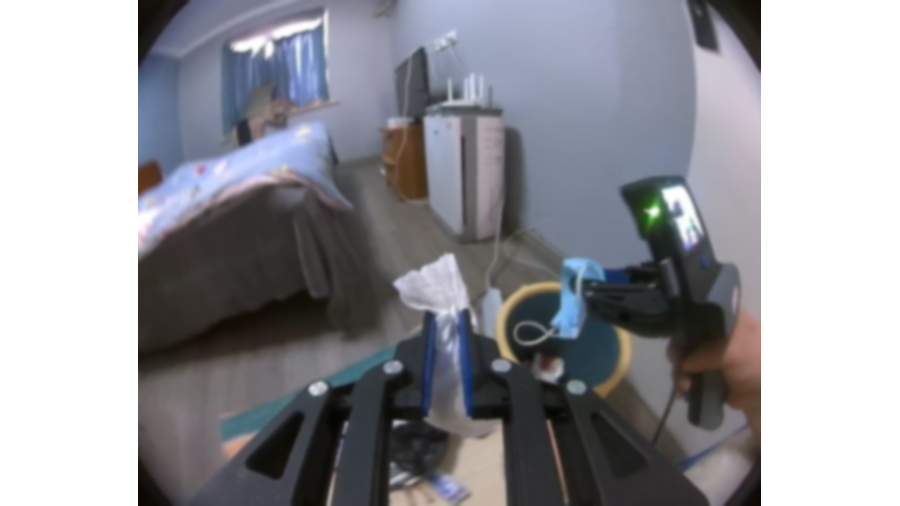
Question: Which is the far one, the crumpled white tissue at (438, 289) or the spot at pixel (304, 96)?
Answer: The farther one is the spot at pixel (304, 96).

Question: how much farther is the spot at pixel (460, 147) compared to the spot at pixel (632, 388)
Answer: 421 millimetres more distance.

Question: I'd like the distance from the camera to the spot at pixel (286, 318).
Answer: It's 735 millimetres away.

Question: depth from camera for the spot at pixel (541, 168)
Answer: Around 873 millimetres.

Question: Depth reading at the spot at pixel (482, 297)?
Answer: The depth is 825 millimetres.

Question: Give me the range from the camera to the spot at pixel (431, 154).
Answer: I'd say 1117 millimetres.

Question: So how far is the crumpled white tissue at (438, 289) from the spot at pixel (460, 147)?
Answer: Best guess: 855 millimetres.

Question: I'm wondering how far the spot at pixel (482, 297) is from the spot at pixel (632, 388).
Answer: Roughly 587 millimetres in a straight line.

